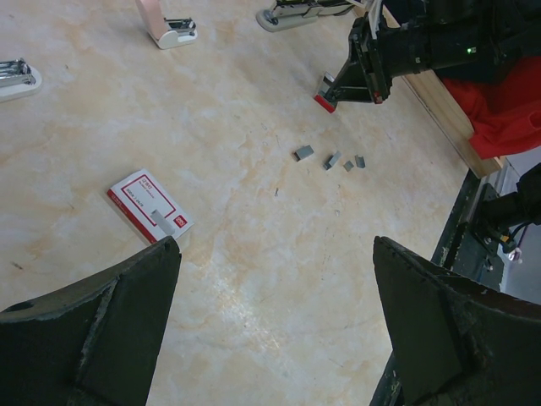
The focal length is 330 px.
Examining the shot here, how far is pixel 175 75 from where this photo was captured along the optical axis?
372 millimetres

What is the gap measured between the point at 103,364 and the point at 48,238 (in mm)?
205

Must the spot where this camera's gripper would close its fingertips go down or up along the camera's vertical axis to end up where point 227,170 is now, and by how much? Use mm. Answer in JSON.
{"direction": "up", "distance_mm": 55}

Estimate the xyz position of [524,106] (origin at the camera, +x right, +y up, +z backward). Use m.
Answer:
(0.480, 0.187, -0.628)

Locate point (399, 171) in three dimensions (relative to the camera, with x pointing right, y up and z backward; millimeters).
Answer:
(212, 55, -560)

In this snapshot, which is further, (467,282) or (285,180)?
(285,180)

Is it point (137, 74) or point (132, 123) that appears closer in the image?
point (132, 123)

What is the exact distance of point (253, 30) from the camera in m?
0.486

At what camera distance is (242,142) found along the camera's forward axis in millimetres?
390

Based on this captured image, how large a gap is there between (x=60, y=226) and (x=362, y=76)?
1.297 feet

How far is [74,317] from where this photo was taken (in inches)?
2.88

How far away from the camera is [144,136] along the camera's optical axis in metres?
0.322

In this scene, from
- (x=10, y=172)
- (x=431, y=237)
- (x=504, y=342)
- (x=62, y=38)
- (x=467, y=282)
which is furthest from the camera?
(x=431, y=237)

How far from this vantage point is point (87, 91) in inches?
12.08

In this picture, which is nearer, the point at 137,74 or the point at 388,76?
the point at 137,74

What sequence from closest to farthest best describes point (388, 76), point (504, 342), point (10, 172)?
point (504, 342), point (10, 172), point (388, 76)

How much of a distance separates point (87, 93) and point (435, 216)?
0.543m

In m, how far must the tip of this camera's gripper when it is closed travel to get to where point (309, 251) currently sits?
0.241

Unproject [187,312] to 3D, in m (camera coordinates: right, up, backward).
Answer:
(-0.075, -0.093, -0.282)

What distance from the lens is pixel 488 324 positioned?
0.221ft

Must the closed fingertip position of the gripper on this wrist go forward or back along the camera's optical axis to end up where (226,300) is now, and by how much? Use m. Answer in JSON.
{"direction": "forward", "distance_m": 0.156}

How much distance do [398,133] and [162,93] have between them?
17.14 inches

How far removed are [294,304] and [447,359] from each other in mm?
270

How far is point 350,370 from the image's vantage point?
0.352 metres

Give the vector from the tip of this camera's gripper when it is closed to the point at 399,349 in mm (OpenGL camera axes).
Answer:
(44, -33, 32)

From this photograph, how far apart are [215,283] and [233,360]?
69mm

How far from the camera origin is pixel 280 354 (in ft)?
1.032
